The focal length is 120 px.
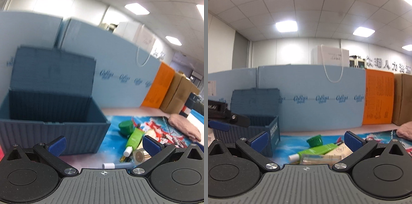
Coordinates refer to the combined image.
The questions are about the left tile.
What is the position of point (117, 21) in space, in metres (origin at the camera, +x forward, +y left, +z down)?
(3.456, -0.534, -2.915)

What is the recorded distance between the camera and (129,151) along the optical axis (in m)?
0.248

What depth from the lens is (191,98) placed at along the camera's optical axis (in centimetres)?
57.6

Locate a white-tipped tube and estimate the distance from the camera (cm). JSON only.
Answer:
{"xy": [117, 165], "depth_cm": 23.1}

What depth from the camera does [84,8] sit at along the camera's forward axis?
2.836 m

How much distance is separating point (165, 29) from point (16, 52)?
15.301 feet

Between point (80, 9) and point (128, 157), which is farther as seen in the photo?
point (80, 9)

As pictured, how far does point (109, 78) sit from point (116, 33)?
205 millimetres

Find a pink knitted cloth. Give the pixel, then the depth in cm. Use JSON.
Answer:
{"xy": [184, 127], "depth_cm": 49.4}

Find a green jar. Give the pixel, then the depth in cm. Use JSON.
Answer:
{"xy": [126, 126], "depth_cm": 32.7}

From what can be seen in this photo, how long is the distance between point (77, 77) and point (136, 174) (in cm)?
25.2

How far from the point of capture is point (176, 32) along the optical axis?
2.858 m

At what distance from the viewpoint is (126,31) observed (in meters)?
0.388

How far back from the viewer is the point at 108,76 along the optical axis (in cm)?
38.7

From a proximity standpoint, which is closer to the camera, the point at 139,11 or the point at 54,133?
the point at 54,133

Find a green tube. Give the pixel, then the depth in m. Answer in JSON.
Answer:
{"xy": [135, 137], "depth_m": 0.314}

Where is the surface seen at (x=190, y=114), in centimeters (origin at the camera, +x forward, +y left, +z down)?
(102.0, -97.4, 12.0)

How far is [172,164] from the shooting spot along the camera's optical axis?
57 mm

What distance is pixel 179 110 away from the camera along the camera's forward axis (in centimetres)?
72.5

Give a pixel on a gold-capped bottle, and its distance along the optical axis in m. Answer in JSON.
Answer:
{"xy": [140, 156], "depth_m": 0.246}

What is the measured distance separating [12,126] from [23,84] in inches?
4.35

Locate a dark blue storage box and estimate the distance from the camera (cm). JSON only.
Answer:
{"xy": [49, 127], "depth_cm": 16.6}

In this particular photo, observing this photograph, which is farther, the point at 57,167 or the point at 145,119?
the point at 145,119
